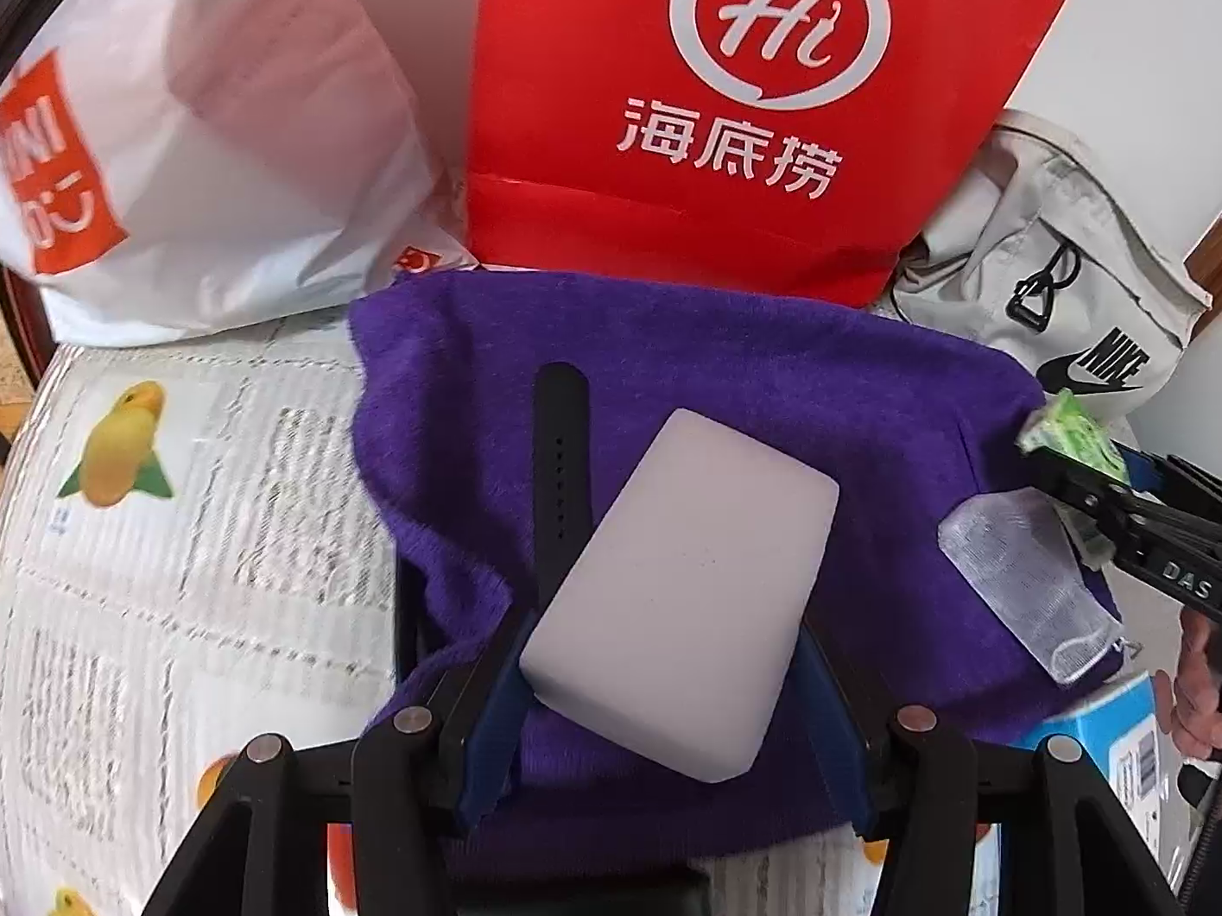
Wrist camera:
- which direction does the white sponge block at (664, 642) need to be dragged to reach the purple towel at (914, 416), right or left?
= right
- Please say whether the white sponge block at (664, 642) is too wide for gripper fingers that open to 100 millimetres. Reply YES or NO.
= NO
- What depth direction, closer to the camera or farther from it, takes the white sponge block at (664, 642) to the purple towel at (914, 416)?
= farther
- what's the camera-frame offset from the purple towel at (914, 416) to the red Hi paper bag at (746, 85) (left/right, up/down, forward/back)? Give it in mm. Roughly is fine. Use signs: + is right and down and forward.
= (-105, -121, -103)
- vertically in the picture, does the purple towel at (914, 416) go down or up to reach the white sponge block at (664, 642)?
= down
